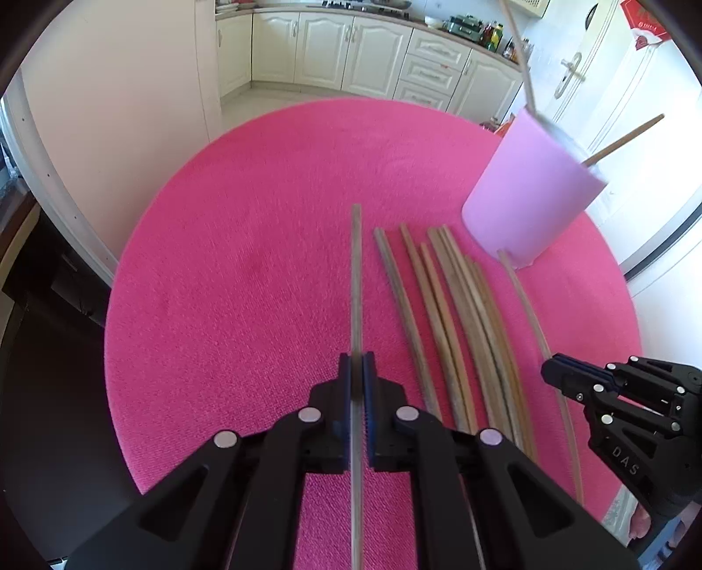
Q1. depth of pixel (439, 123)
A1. In this image, the depth of pixel (439, 123) is roughly 292mm.

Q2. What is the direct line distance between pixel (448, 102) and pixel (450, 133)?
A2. The distance of pixel (448, 102) from pixel (450, 133) is about 1768mm.

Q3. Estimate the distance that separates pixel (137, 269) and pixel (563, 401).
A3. Measured point to point, pixel (137, 269) and pixel (563, 401) are 308mm apart.

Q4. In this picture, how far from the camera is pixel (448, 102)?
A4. Measured from the camera, pixel (448, 102) is 1495mm away.

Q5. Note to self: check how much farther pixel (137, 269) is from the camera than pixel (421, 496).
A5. Compared with pixel (421, 496), pixel (137, 269) is farther from the lens by 90mm.

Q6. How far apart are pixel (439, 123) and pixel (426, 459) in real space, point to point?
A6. Measured point to point, pixel (439, 123) and pixel (426, 459) are 366mm apart.

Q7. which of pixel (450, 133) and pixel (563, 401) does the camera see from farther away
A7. Between pixel (450, 133) and pixel (563, 401), the object deeper in the scene is pixel (450, 133).

